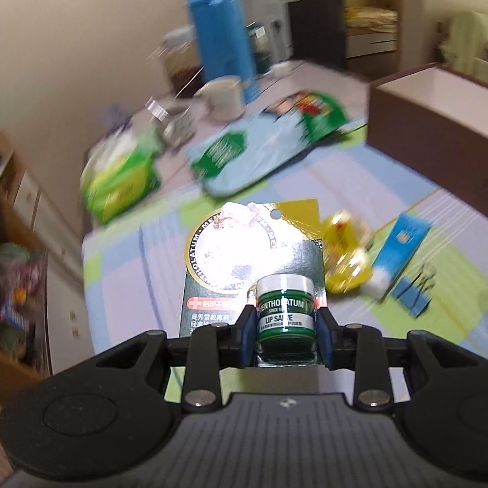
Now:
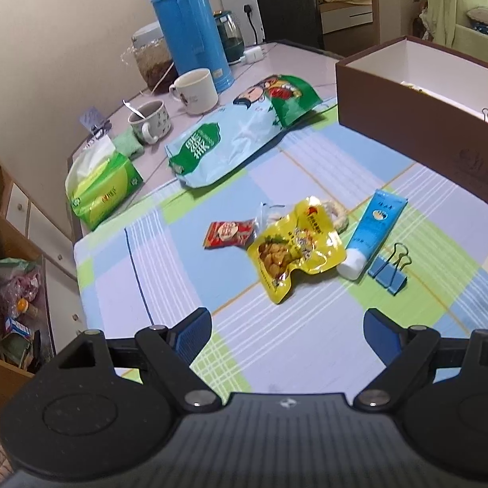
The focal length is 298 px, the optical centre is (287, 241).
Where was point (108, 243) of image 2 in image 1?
[119, 241]
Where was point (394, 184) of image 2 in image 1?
[418, 208]
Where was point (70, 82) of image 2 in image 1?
[93, 78]
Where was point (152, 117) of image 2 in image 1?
[177, 119]
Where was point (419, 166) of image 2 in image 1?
[443, 192]
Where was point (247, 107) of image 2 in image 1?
[276, 119]
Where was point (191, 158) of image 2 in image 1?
[214, 164]
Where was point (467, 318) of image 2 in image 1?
[485, 344]
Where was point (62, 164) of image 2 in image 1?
[77, 158]
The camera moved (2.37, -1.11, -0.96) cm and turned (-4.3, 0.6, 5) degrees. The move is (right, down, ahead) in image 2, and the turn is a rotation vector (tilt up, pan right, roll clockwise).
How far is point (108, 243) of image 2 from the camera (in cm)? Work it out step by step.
Match in image 1: (119, 241)
Lens distortion: too large to triangulate
Depth by eye ~ 41.9 cm
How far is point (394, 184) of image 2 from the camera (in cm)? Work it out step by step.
Match in image 1: (418, 208)
Lens distortion: too large to triangulate
Depth by eye ~ 39.3 cm
